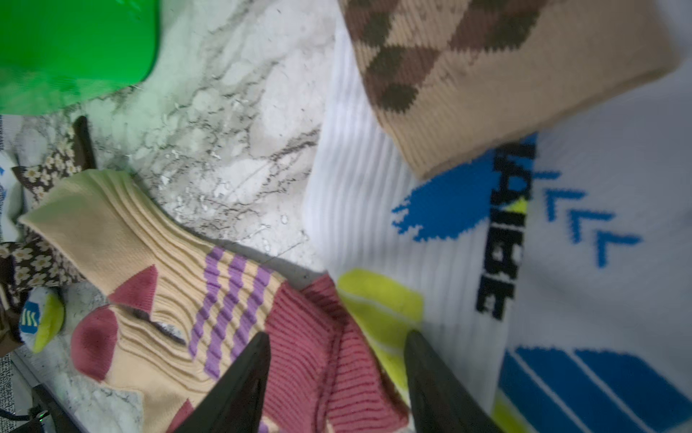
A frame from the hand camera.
Operator: Which is safer from a crop that removes the bottom part of the photo, the white sock at x=580, y=281 or the checked sock at x=523, y=68?
Robot: The checked sock.
Operator: Is the claim 'the checked sock at x=523, y=68 is not on the right side of the photo' correct?
Robot: No.
Operator: In a right-to-left scan of the image, is the white sock at x=580, y=281 met before or after the midpoint?
Robot: Before.
